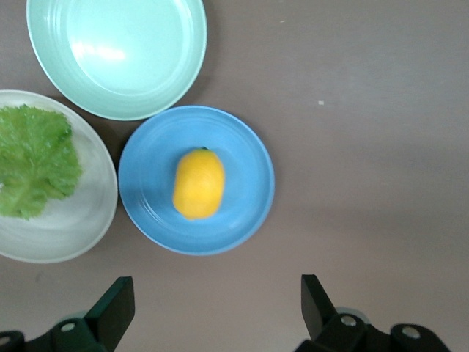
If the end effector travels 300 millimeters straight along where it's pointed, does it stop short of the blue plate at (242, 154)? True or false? False
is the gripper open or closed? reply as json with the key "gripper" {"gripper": "open"}
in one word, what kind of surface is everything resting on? table
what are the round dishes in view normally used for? serving or holding food
